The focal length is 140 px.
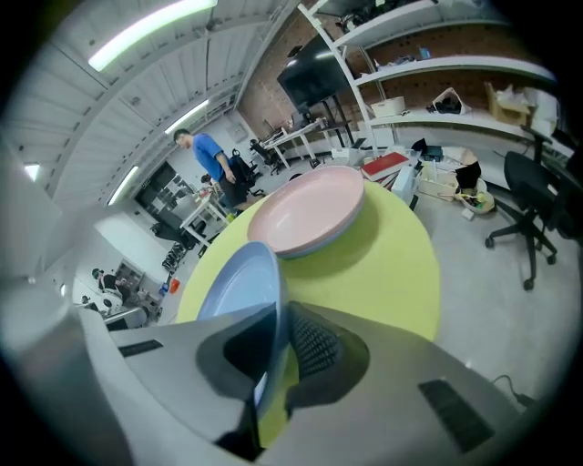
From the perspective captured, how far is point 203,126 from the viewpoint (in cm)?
351.0

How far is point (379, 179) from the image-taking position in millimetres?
690

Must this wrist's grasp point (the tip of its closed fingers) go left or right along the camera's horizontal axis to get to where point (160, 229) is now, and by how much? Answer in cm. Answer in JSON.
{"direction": "left", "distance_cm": 220.0}

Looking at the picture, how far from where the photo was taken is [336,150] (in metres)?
1.285

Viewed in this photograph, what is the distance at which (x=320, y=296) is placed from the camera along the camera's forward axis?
0.160 meters

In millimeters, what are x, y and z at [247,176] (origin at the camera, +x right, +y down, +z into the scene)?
(-825, -1218, 2567)

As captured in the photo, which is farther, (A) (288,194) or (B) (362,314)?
(A) (288,194)

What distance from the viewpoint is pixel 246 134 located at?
4.262 metres

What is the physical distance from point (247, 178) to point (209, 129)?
3.352 m

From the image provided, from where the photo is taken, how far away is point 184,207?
1713mm

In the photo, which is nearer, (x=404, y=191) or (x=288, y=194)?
(x=288, y=194)

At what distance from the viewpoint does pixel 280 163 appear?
370.9cm

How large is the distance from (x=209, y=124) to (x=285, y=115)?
9.895 feet

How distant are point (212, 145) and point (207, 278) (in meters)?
1.443

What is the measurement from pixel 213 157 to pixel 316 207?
143.8 cm

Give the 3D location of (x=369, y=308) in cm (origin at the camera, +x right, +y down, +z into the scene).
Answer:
(8.4, 7.4, 12.2)

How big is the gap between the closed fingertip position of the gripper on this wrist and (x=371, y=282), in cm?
10.5

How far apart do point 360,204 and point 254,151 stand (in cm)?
537.8

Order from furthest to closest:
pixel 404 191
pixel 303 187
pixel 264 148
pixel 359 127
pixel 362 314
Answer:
1. pixel 264 148
2. pixel 359 127
3. pixel 404 191
4. pixel 303 187
5. pixel 362 314

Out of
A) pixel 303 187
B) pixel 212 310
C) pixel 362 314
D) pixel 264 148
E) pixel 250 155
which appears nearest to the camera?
pixel 362 314

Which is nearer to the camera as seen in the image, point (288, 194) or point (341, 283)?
point (341, 283)

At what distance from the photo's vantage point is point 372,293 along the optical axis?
5.10 inches

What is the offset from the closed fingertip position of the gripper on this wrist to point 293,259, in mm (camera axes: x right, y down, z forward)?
(16, -15, 114)

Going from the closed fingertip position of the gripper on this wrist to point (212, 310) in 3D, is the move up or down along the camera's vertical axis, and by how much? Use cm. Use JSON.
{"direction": "down", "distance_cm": 5.5}

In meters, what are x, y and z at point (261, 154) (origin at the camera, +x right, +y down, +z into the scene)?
(-0.690, -2.145, 3.226)

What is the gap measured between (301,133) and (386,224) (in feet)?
7.769

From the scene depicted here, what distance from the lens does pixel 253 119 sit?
3590mm
